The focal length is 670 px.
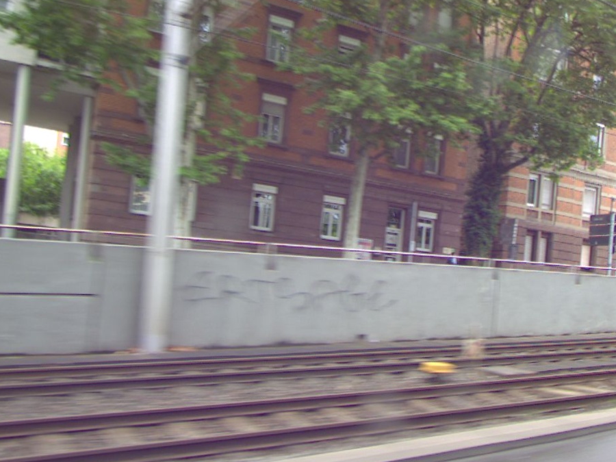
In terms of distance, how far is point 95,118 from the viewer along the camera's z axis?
27.1 meters

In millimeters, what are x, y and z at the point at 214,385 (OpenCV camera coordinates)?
(-1213, 1920, 8712)

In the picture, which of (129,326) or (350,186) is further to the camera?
(350,186)

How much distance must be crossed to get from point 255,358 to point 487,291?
25.8ft

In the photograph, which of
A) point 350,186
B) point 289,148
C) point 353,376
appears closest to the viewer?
point 353,376

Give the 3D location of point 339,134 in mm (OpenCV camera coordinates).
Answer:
(1237, -3557, 26103)

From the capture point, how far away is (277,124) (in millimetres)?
30567

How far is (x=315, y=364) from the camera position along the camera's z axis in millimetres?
10183

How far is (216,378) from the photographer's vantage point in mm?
9281

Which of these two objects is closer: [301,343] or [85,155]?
[301,343]

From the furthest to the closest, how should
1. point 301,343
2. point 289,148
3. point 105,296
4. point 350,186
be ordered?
point 289,148
point 350,186
point 301,343
point 105,296

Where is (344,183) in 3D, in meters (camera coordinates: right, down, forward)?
(1.70, -2.13, 31.58)

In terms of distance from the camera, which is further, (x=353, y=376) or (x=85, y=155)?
(x=85, y=155)

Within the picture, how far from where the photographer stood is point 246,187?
97.1 feet

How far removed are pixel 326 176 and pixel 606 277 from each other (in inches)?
573

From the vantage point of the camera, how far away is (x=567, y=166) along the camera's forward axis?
37.8 meters

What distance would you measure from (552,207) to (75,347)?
102ft

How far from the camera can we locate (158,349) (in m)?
11.5

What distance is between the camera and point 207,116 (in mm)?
24041

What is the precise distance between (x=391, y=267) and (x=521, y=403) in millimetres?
7296

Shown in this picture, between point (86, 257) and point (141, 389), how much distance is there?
407cm

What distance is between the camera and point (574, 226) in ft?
125

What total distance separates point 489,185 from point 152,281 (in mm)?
20213
